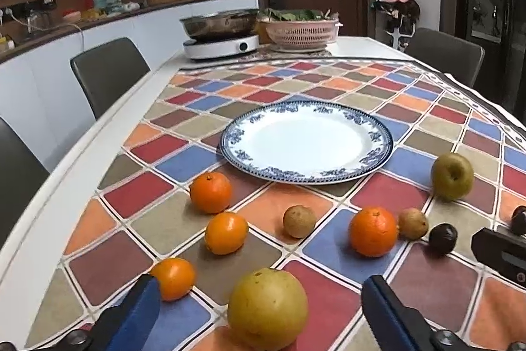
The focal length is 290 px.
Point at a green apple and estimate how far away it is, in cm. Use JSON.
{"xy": [452, 176], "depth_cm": 24.3}
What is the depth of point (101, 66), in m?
0.781
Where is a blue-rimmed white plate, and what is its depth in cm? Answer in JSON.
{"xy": [378, 155], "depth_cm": 31.2}
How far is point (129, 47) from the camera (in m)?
0.920
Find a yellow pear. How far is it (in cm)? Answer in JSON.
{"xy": [266, 308], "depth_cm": 15.0}
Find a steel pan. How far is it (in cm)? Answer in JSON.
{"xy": [221, 25], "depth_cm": 75.2}
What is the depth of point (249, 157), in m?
0.332
